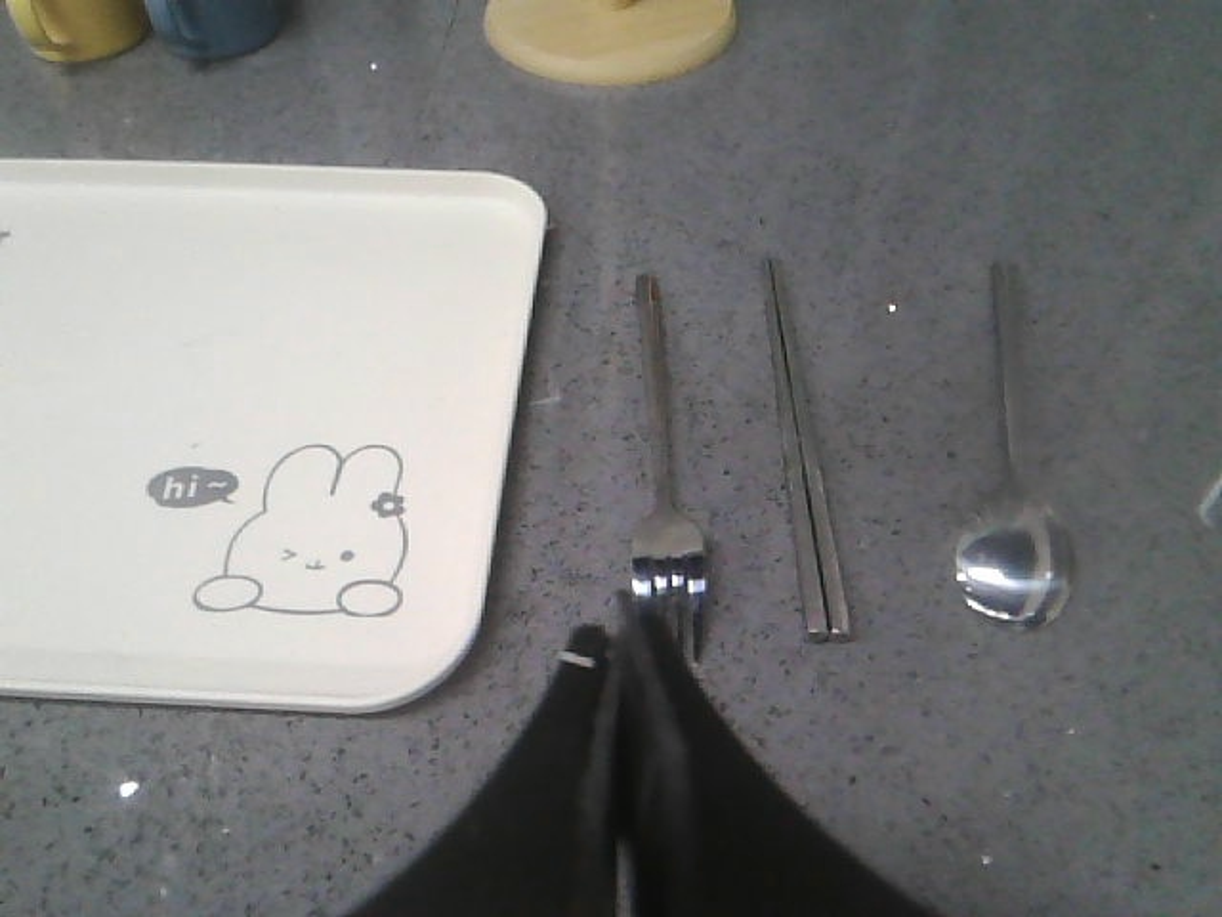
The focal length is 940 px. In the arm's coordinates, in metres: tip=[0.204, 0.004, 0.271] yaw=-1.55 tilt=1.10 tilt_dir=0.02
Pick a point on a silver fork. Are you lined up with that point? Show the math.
Silver fork: at (669, 543)
Where the gripper would land if lowered vertically: below the image
Offset right in the image ≈ 0.015 m
Offset up in the image ≈ 0.132 m
Image right, in the arm's axes = (cos(yaw), sin(yaw)) = (cos(-1.55), sin(-1.55)) = (0.021, -1.000)
Image up, in the arm's axes = (-sin(yaw), cos(yaw)) = (1.000, 0.021)
Move = offset right * image right + offset up * image up = 0.015 * (0.021, -1.000) + 0.132 * (1.000, 0.021) = (0.132, -0.012) m
Goal = tip + move = (0.204, 0.004) + (0.132, -0.012) = (0.336, -0.008) m
Distance to move = sqrt(0.132^2 + (-0.012)^2) = 0.133 m
Lined up (within 0.02 m)? 0.133 >= 0.02, so no
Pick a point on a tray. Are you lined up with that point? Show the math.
Tray: at (260, 362)
Where the gripper would land if lowered vertically: below the image
Offset right in the image ≈ -0.143 m
Offset up in the image ≈ 0.222 m
Image right, in the arm's axes = (cos(yaw), sin(yaw)) = (cos(-1.55), sin(-1.55)) = (0.021, -1.000)
Image up, in the arm's axes = (-sin(yaw), cos(yaw)) = (1.000, 0.021)
Move = offset right * image right + offset up * image up = -0.143 * (0.021, -1.000) + 0.222 * (1.000, 0.021) = (0.219, 0.148) m
Goal = tip + move = (0.204, 0.004) + (0.219, 0.148) = (0.423, 0.152) m
Distance to move = sqrt(0.219^2 + 0.148^2) = 0.264 m
Lined up (within 0.02 m)? 0.264 >= 0.02, so no
